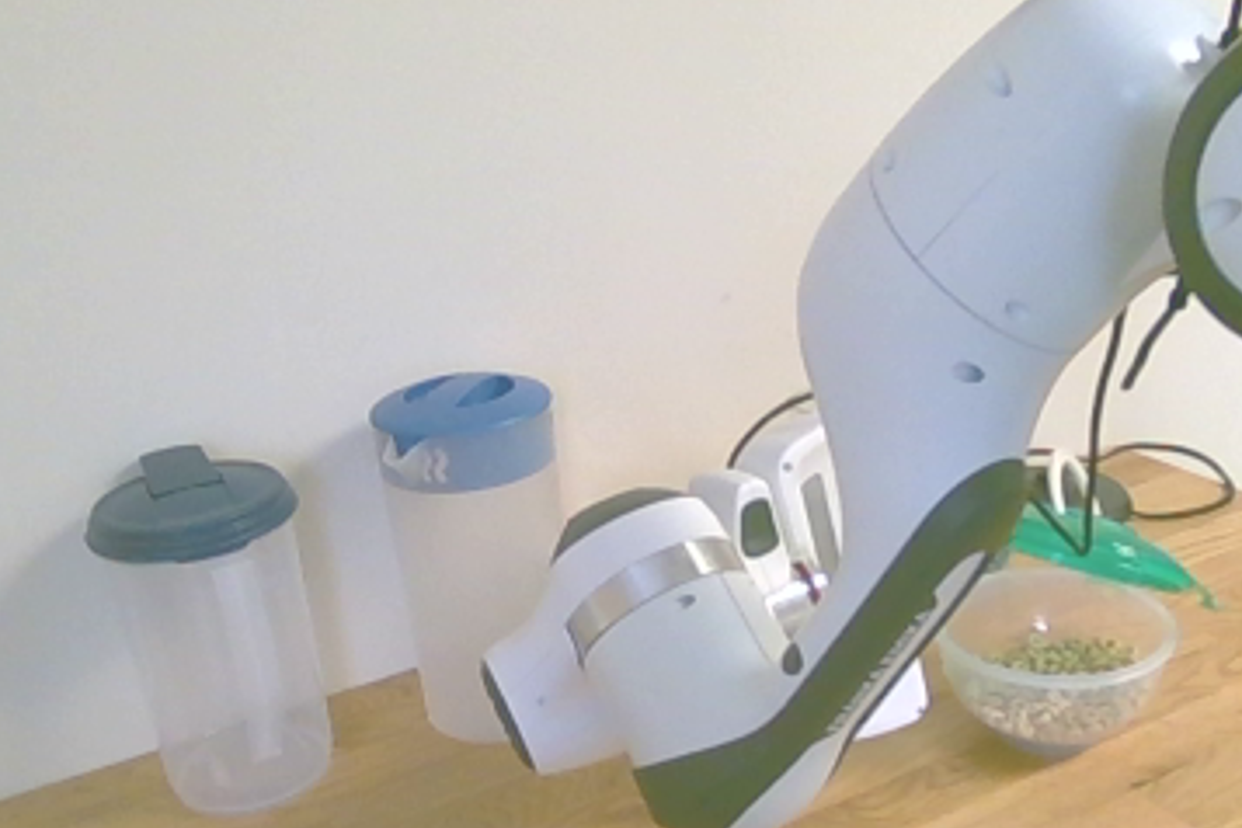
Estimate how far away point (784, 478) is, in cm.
77.9
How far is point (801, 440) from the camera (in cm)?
78.8
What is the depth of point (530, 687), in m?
0.71
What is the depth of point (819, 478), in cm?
79.9
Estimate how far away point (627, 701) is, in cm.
66.2
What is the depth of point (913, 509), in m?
0.53
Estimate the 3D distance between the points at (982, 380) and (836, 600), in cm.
11.6
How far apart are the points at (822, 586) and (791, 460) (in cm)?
8.2
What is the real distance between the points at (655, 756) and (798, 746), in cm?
7.8
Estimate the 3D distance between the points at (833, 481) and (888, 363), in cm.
6.2
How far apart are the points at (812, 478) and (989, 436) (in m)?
0.28
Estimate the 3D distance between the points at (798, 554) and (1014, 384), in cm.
29.4
